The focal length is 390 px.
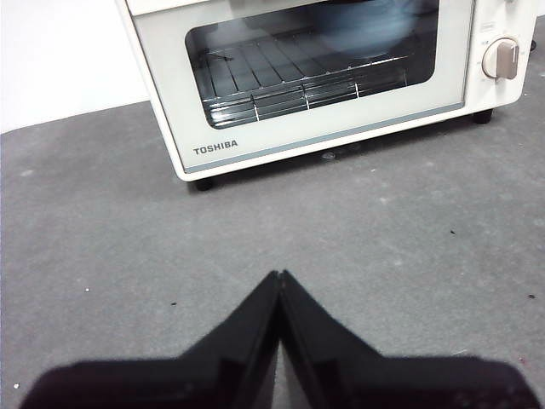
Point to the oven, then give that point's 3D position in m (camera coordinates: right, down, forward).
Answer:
(324, 77), at (0.041, -0.116, 0.351)

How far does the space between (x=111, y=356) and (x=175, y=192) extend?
0.193m

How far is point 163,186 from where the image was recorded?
0.424 m

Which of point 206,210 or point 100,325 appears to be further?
point 206,210

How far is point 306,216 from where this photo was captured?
341mm

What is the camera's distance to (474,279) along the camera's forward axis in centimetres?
25.7

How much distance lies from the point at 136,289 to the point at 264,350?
23.3 centimetres

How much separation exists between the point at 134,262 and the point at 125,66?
44.5 cm

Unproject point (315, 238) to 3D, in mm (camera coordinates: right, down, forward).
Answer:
(30, 27, 316)

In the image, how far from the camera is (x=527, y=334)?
219 mm

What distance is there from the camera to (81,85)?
64.7 cm

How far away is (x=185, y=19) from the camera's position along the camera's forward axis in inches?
11.80

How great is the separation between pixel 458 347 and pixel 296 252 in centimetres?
12.9

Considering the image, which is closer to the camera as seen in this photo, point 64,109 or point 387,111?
point 387,111

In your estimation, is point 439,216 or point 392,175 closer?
point 439,216

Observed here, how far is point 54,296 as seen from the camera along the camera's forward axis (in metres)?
0.306

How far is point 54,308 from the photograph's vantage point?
0.294m

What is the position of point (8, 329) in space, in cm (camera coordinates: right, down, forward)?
(-19.9, 9.1, 28.4)

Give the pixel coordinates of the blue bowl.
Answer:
(366, 25)
